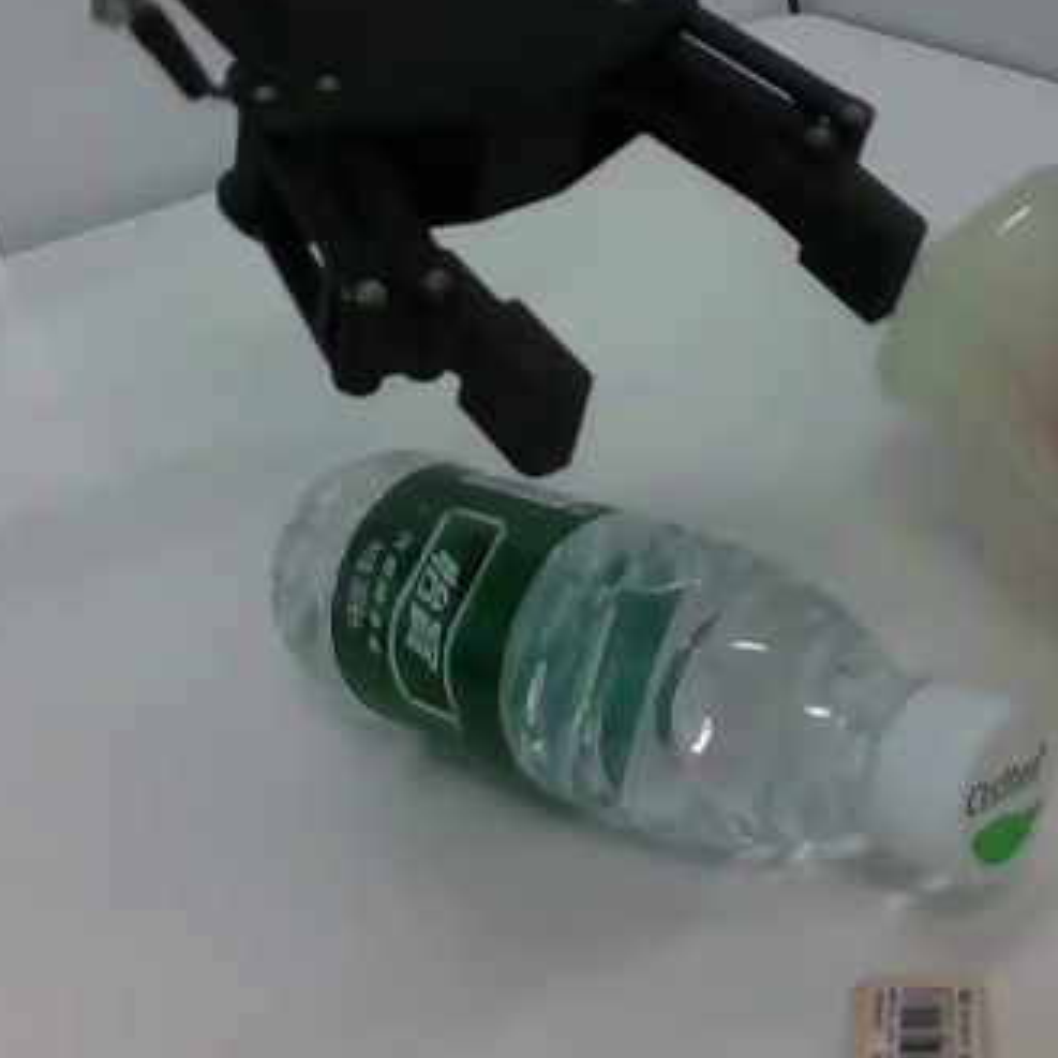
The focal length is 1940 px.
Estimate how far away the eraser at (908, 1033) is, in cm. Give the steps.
True span ≈ 2.0 cm
Edges: (853, 1033), (982, 1033)
Apparent span = 982 - 853 = 129 px
Distance = focal length · true span / apparent span = 1940 · 2.0 / 129 = 30.1 cm
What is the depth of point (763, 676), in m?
0.354
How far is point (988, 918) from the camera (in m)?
0.351
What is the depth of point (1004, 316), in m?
0.490
